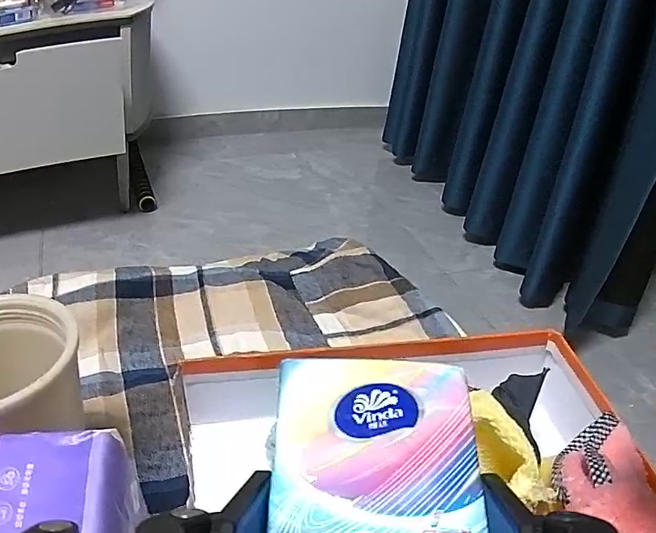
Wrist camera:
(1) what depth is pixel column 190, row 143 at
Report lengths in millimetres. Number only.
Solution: 1650
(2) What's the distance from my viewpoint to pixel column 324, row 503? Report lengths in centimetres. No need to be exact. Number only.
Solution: 13
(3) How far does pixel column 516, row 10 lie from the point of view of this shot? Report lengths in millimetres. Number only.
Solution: 1151
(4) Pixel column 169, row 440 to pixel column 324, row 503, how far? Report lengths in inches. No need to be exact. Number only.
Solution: 9
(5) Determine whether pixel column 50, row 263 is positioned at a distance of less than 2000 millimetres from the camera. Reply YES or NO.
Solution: YES
